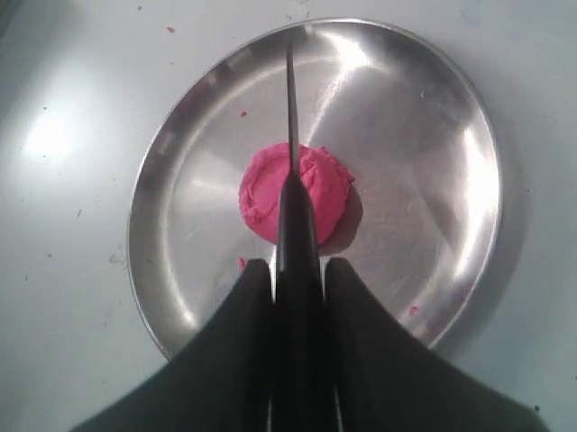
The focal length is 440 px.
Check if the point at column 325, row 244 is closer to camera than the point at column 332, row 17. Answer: Yes.
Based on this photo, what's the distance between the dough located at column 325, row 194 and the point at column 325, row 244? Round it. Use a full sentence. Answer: Between the dough located at column 325, row 194 and the point at column 325, row 244, the distance is 4 centimetres.
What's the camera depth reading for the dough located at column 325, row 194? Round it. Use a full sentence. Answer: The dough located at column 325, row 194 has a depth from the camera of 26 centimetres.
